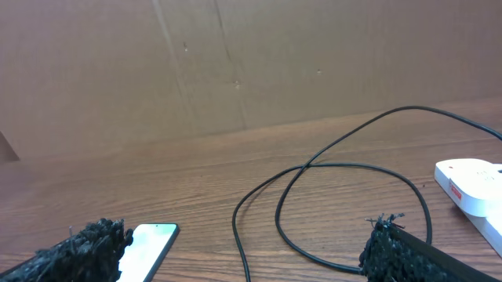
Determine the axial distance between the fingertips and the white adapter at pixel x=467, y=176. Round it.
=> Estimated 16 cm.
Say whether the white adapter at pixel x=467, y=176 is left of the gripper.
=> No
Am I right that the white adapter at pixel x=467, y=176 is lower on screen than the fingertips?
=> No.
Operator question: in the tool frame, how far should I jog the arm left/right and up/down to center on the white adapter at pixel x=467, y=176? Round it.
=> You'd move 23 cm right and 8 cm down.
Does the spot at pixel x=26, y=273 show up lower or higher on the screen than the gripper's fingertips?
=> In the photo, the spot at pixel x=26, y=273 appears lower than the gripper's fingertips.
